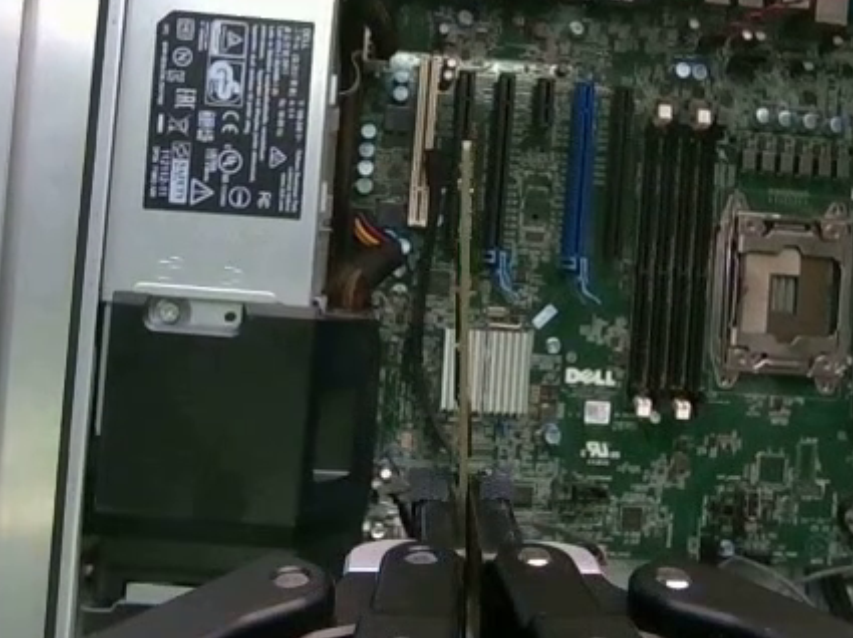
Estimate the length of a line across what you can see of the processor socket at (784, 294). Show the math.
Actual span ≈ 8.2 cm
Edges: (779, 373), (789, 217)
Apparent span = √((789 - 779)² + (373 - 217)²) = 156 px
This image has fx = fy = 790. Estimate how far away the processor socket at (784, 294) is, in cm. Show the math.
Distance = focal length × actual span / apparent span = 790 × 8.2 / 156 = 41.5 cm
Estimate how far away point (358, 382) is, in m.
0.275
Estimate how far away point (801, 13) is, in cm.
40.3
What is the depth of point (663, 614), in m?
0.095
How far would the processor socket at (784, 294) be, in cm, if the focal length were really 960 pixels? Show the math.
Distance = focal length × actual span / apparent span = 960 × 8.2 / 156 = 50.5 cm
